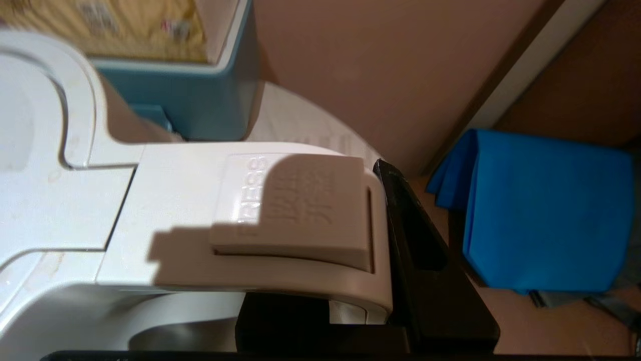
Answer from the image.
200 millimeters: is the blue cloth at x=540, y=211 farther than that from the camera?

Yes.

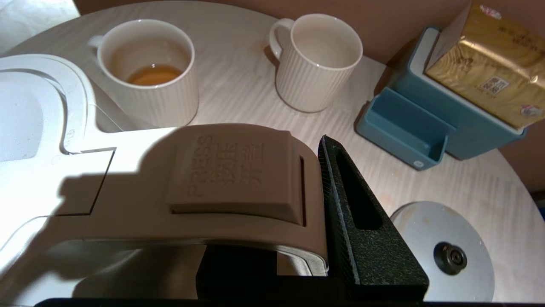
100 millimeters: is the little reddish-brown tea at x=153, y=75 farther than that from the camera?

Yes.

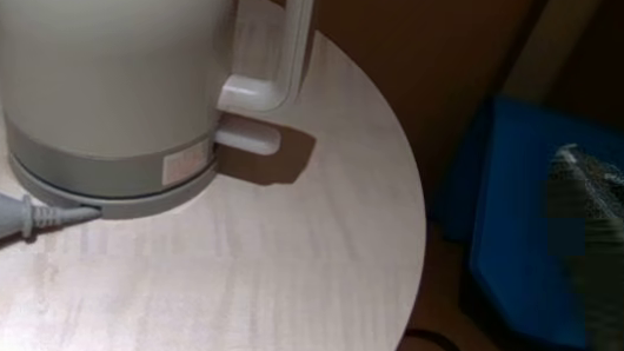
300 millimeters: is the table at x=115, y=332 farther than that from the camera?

Yes.

